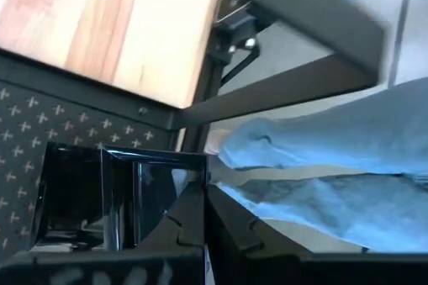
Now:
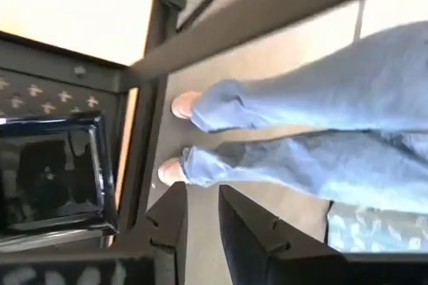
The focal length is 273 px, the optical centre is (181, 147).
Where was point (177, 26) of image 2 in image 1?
[222, 76]
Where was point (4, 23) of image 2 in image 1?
[91, 71]
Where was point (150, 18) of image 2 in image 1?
[201, 71]
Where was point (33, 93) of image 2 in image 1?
[104, 126]
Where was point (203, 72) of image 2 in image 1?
hidden
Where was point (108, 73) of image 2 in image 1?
[164, 113]
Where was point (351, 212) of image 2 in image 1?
hidden
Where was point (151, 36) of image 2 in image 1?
[200, 83]
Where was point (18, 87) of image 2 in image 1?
[94, 121]
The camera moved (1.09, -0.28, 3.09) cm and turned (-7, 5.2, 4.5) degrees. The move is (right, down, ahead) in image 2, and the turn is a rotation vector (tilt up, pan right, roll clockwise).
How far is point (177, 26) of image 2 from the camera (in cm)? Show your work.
Same point in image 1: (222, 76)
Lens distortion: small
With the camera's turn undone = (222, 76) rotated by (7, -5.2, -4.5) degrees = (191, 38)
Parallax in x = 191 - 177 = 14 px
Pixels from centre = 191 - 181 = 10 px
Depth = (focal length * move right - pixels from centre * move ahead) / parallax = (273 * 1.09 - 10 * 3.09) / 14 = (297.57 - 30.9) / 14 = 266.67 / 14 = 19.0 cm
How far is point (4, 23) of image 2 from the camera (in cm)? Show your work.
Same point in image 1: (91, 71)
Lens distortion: small
With the camera's turn undone = (91, 71) rotated by (7, -5.2, -4.5) degrees = (50, 39)
Parallax in x = 50 - 4 = 46 px
Pixels from centre = 50 - 181 = -131 px
Depth = (focal length * move right - pixels from centre * move ahead) / parallax = (273 * 1.09 - (-131) * 3.09) / 46 = (297.57 - (-404.79)) / 46 = 702.36 / 46 = 15.3 cm
